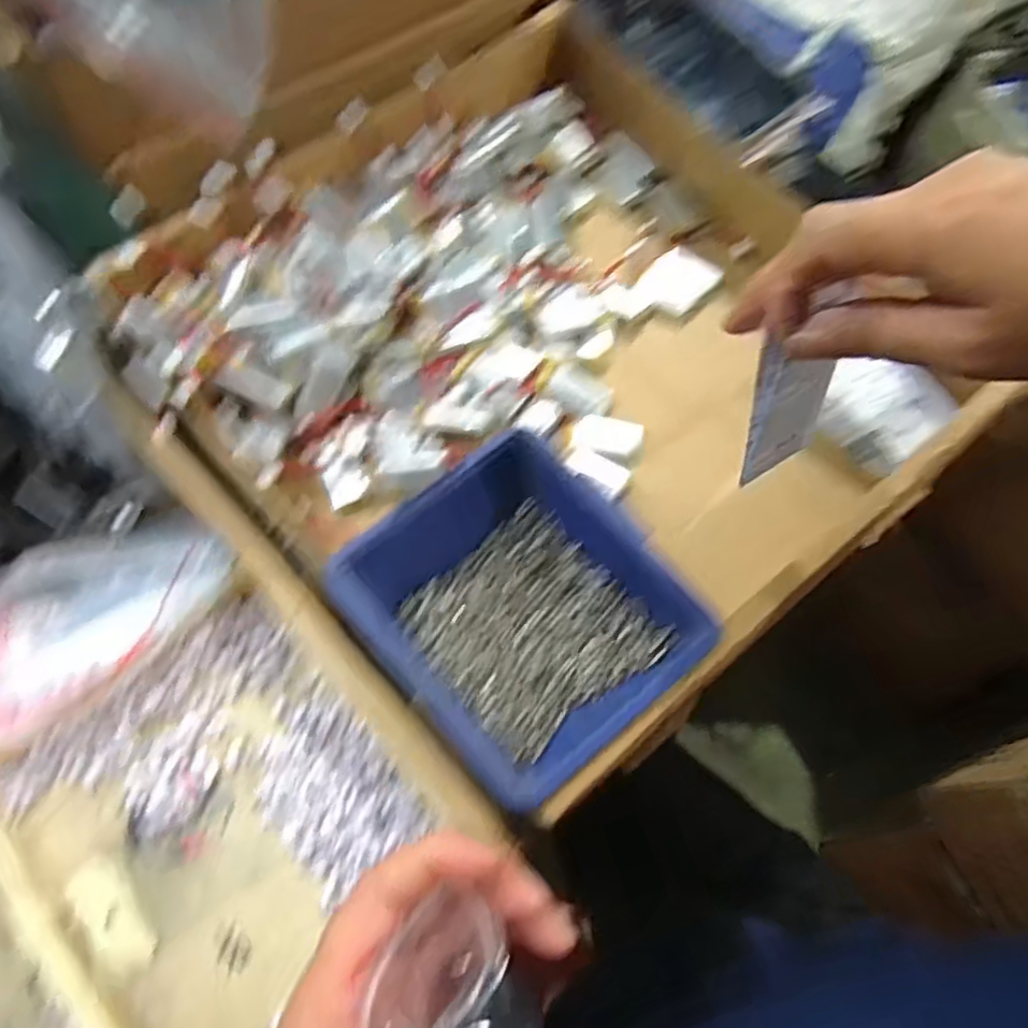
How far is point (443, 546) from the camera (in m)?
0.305
